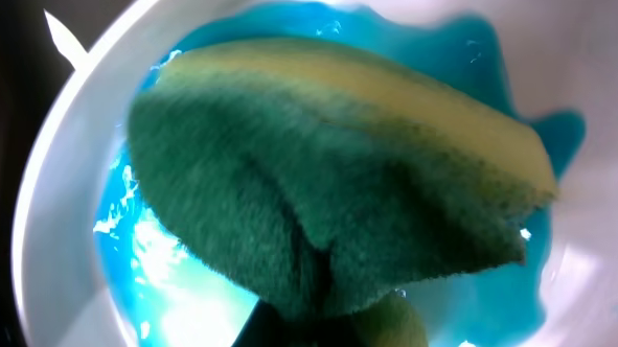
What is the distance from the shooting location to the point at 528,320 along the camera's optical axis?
11.2cm

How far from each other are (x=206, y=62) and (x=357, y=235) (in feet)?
0.17

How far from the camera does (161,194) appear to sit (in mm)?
85

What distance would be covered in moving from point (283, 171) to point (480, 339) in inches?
3.56

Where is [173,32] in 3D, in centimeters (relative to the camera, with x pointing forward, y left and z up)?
(7.6, 3.1, 3.2)

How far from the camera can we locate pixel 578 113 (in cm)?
9.0

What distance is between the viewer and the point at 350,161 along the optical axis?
3.07 inches

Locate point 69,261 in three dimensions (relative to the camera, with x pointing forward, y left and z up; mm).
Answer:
(92, 67, -25)

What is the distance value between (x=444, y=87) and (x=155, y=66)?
0.234ft

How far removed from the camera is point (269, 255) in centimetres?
7.7

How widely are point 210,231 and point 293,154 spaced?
28mm

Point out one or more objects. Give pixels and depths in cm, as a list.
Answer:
- plate (52, 248): 8.9 cm

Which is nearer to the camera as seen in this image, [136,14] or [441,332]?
[136,14]

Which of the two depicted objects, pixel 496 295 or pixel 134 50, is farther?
pixel 496 295

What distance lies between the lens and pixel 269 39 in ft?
0.26

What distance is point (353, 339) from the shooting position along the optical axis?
6.3 centimetres

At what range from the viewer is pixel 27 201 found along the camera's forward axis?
0.266 ft
